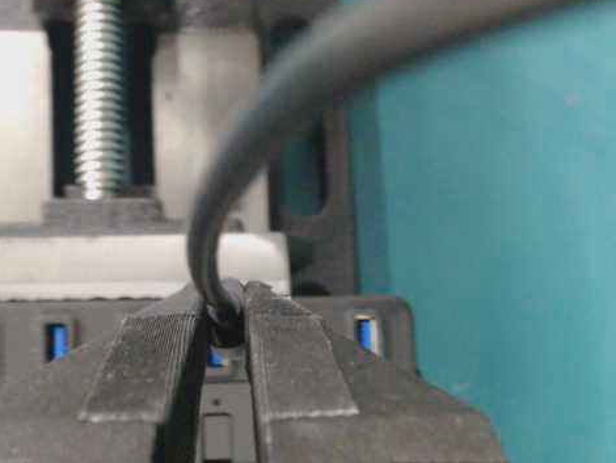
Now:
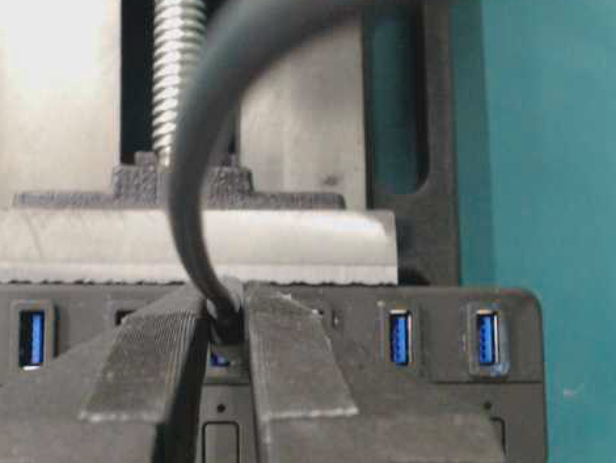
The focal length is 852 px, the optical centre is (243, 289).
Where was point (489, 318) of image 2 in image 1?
[367, 322]
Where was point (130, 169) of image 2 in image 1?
[58, 202]
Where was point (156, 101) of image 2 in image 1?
[78, 142]
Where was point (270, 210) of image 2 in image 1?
[178, 234]
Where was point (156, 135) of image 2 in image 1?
[78, 172]
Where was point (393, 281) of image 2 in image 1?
[286, 292]
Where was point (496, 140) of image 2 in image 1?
[388, 168]
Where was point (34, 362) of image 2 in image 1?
out of view
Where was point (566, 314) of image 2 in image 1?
[454, 319]
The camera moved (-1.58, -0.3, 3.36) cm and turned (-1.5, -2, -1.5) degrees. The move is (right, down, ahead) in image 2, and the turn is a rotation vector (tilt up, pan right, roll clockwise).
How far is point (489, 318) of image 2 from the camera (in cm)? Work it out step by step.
Match in image 1: (367, 322)
Lens distortion: small
With the camera's turn undone = (367, 322) rotated by (1.5, 2, 1.5) degrees = (397, 303)
Disparity in x = 397 − 489 = -92 px
Pixels from centre = 397 − 243 = 154 px
Depth = (focal length × move right − pixels from centre × move ahead) ÷ disparity = (852 × (-1.58) − 154 × 3.36) ÷ (-92) = (-1346.16 − 517.44) ÷ (-92) = -1863.6 ÷ (-92) = 20.3 cm
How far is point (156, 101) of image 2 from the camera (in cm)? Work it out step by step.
Match in image 1: (78, 142)
Lens distortion: small
With the camera's turn undone = (78, 142) rotated by (1.5, 2, 1.5) degrees = (112, 116)
Disparity in x = 112 − 156 = -44 px
Pixels from centre = 112 − 243 = -131 px
Depth = (focal length × move right − pixels from centre × move ahead) ÷ disparity = (852 × (-1.58) − (-131) × 3.36) ÷ (-44) = (-1346.16 − (-440.16)) ÷ (-44) = -906 ÷ (-44) = 20.6 cm
